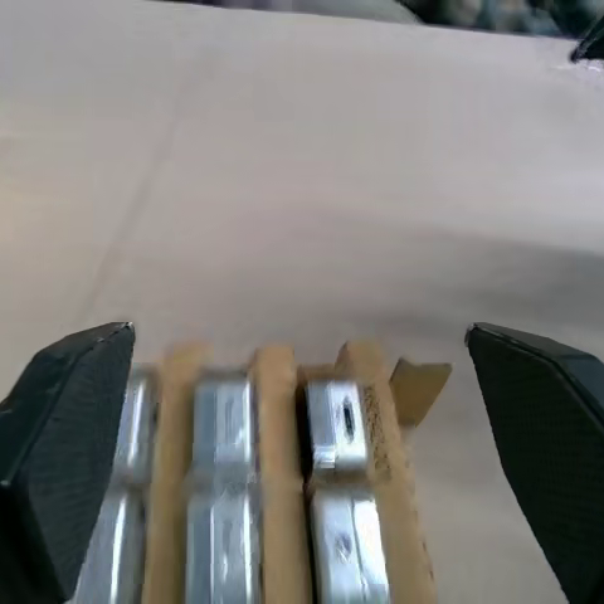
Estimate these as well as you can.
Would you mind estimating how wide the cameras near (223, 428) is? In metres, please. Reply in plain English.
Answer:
The width across the cameras near (223, 428) works out to 0.025 m.
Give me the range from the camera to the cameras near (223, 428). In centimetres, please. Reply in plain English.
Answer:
Seen from the camera, the cameras near (223, 428) lies at a depth of 20.0 cm.
